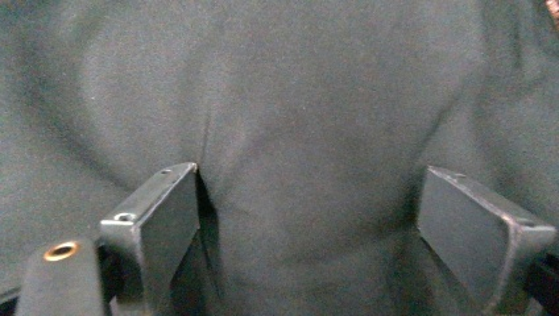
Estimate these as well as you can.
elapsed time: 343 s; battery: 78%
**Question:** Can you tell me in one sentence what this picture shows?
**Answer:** Two dark gripper fingers reach in from the lower left and lower right over a dark grey, slightly wrinkled fabric that fills most of the view.

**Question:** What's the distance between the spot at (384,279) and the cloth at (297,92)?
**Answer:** 7.9 cm

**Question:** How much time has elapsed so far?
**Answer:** So far, 343 seconds have elapsed.

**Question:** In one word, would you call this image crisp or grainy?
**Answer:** Grainy

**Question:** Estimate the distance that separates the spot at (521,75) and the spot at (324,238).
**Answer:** 10.8 cm

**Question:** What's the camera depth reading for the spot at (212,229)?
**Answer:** 10.2 cm

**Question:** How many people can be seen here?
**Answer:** None at all

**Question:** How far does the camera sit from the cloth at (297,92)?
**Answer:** 12.2 cm

